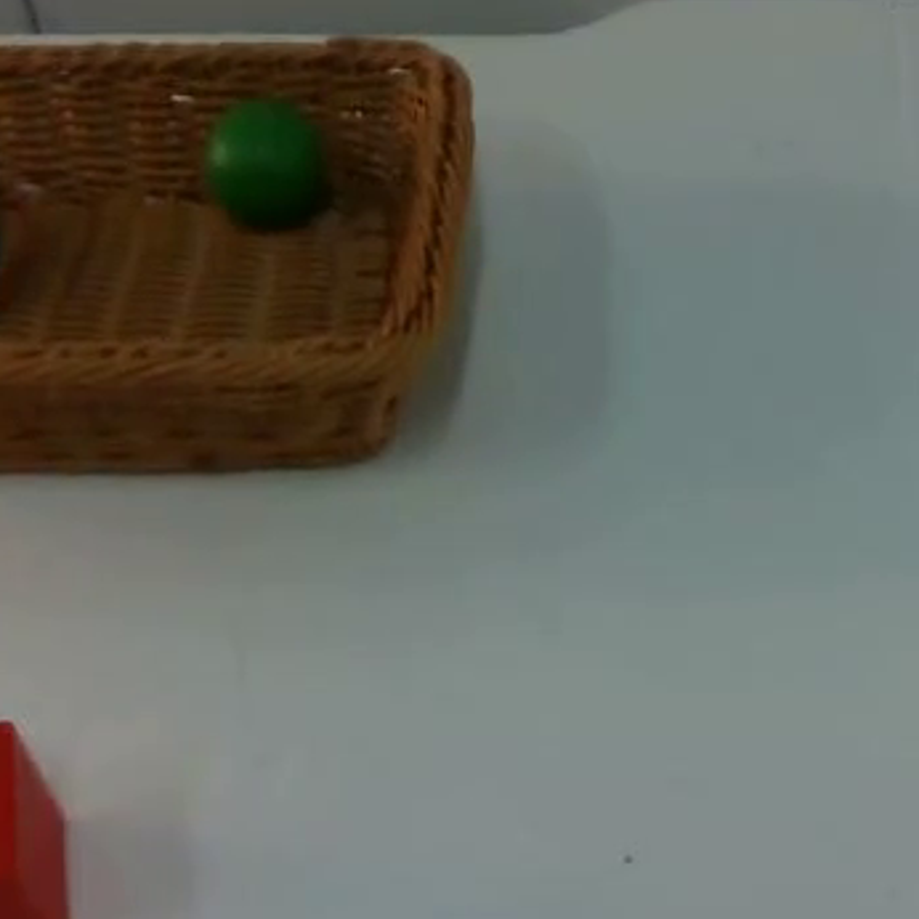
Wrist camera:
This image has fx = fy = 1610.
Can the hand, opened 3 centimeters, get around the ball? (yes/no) No.
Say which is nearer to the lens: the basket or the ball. Going with the basket.
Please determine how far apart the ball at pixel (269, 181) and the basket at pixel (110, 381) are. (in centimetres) That's roughly 13.8 centimeters.
